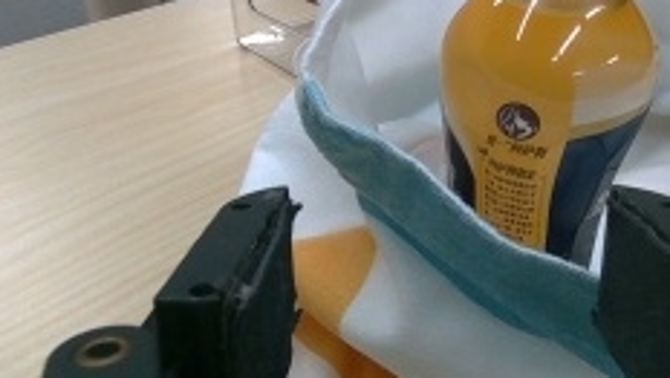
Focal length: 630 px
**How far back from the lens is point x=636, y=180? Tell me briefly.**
Maybe 0.311 m.

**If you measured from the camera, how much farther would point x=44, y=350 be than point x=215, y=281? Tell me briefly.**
Around 0.176 m, I think.

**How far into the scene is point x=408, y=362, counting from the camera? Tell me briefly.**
Close to 0.161 m.

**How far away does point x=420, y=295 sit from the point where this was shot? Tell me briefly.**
0.163 m or so.

